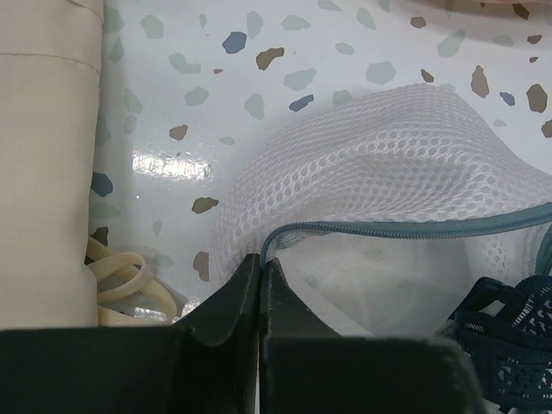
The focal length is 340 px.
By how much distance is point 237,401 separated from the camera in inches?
2.53

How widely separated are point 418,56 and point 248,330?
0.204 meters

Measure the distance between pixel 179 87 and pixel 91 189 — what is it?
0.251ft

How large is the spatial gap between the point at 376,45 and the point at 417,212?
131 mm

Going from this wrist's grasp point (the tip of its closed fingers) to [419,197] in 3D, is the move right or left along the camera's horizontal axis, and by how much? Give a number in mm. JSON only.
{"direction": "right", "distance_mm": 62}

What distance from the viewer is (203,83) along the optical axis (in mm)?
197

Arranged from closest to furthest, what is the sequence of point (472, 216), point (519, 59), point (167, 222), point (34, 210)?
point (472, 216)
point (34, 210)
point (167, 222)
point (519, 59)

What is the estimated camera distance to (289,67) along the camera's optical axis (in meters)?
0.202

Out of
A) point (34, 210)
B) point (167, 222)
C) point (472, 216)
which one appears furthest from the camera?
point (167, 222)

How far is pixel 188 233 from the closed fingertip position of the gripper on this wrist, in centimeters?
6.3

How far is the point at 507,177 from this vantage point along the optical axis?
125 mm

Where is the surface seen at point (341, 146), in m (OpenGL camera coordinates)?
(0.025, 0.027, -0.141)

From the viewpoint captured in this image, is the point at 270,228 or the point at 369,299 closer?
the point at 270,228

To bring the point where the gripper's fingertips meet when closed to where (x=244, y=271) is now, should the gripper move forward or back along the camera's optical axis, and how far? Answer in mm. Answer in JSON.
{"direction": "back", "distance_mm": 27}

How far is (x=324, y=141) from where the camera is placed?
148 millimetres

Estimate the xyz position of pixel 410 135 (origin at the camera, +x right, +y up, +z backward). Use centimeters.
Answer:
(5.1, 2.9, -13.2)

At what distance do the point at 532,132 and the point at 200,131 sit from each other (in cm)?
21.0

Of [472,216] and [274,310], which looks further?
[472,216]

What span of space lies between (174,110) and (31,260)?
10.5 cm

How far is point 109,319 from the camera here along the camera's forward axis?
162mm

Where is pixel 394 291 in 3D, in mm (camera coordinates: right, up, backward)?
(67, -48, -197)

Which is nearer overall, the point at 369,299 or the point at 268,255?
the point at 268,255

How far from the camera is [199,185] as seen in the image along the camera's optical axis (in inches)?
7.62

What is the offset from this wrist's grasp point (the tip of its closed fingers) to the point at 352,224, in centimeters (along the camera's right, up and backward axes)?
(3.6, 1.8, 1.4)

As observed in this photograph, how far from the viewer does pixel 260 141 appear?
19.8cm

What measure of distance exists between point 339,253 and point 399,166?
0.078m

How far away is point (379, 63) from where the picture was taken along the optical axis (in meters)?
0.208
